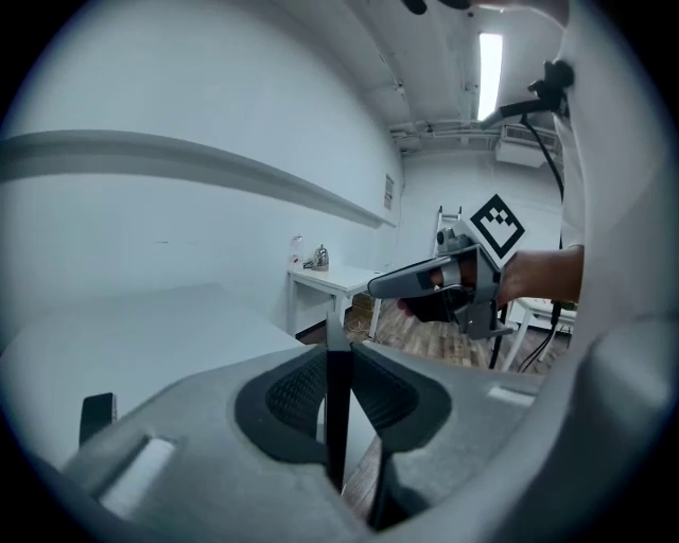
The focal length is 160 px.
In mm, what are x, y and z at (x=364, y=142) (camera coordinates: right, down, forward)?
(288, -1563, 1678)

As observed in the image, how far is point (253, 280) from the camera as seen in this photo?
1.061m

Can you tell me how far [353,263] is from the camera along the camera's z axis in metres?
2.219

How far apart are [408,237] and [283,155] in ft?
9.574

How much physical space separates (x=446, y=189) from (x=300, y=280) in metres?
3.309

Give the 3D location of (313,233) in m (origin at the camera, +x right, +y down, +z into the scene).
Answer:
(-0.264, -0.324, 1.483)

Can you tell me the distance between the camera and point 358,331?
1.792 meters

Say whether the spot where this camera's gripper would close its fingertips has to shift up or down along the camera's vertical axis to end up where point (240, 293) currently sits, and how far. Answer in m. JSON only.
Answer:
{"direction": "down", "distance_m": 0.123}

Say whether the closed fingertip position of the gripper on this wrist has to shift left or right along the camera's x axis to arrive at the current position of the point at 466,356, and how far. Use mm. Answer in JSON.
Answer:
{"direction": "right", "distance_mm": 1384}

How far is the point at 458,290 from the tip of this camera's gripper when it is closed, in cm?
14.7

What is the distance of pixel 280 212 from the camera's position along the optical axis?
1.147 metres

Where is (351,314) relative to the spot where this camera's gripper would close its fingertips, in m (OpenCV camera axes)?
(0.141, 0.616, 2.116)

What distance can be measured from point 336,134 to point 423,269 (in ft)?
5.570

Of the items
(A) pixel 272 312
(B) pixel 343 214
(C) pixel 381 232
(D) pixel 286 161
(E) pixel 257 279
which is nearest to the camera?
(D) pixel 286 161

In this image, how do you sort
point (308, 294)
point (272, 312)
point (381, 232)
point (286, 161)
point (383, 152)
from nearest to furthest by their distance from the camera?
point (286, 161), point (272, 312), point (308, 294), point (383, 152), point (381, 232)

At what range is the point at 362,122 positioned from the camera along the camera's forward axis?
1.562 meters

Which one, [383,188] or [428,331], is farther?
[383,188]

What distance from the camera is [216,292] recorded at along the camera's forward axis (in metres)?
0.670

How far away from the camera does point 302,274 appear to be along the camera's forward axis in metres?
1.238

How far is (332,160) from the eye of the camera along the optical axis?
4.245ft

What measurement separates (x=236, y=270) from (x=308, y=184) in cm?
84.3

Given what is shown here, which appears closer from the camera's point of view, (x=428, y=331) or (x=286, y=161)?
(x=286, y=161)

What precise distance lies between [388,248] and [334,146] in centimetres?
231.4

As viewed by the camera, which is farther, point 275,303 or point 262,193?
point 275,303

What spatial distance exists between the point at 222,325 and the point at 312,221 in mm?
1193

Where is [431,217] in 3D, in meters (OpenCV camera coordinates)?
(1.825, -1.015, 2.912)

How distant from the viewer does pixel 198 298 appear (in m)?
0.559
